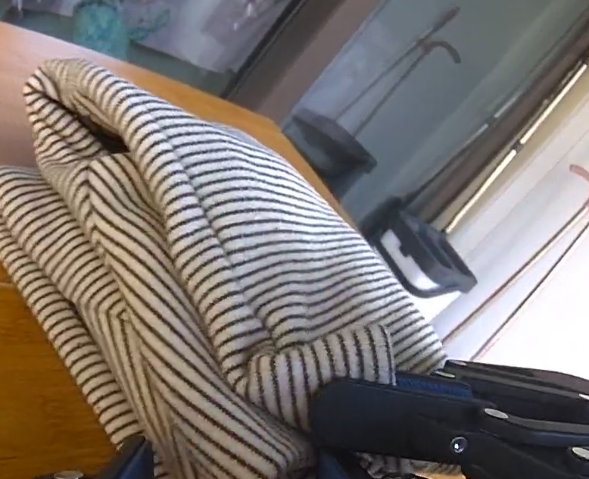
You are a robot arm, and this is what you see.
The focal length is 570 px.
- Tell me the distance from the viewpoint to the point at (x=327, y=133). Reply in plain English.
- Roughly 1.389 m.
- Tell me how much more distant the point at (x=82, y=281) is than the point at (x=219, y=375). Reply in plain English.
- That's about 0.023 m.
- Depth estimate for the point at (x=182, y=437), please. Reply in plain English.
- Looks like 0.139 m.
